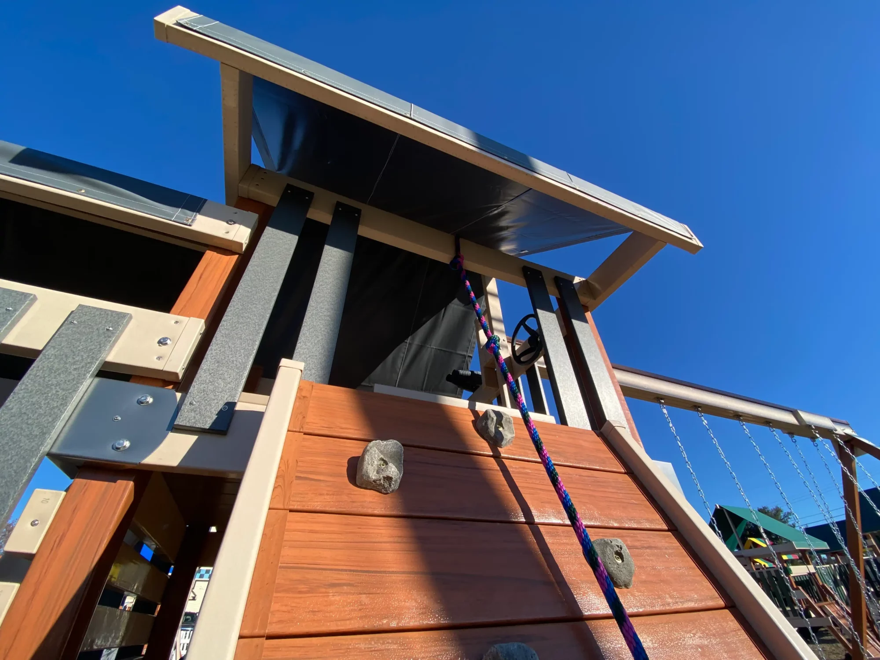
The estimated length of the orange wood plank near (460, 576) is 105.0 centimetres.
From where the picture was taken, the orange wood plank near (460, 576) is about 115.0 centimetres away.
